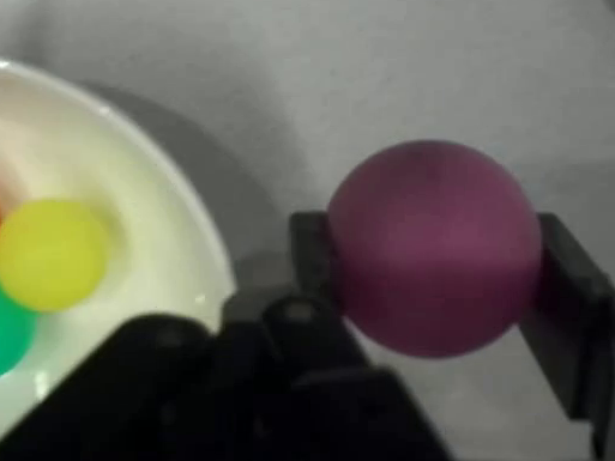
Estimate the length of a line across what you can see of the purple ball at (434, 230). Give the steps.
True span ≈ 3.9 cm
Endpoints: (424, 140), (449, 357)
Apparent span = √((449 − 424)² + (357 − 140)²) = 218 px
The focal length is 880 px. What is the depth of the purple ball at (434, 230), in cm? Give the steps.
Depth = focal length × true span / apparent span = 880 × 3.9 / 218 = 15.7 cm
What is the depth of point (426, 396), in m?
0.357
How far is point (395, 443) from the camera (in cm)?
9.2
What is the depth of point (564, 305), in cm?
14.1
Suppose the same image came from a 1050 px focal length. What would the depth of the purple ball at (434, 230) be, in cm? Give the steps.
Depth = focal length × true span / apparent span = 1050 × 3.9 / 218 = 18.8 cm
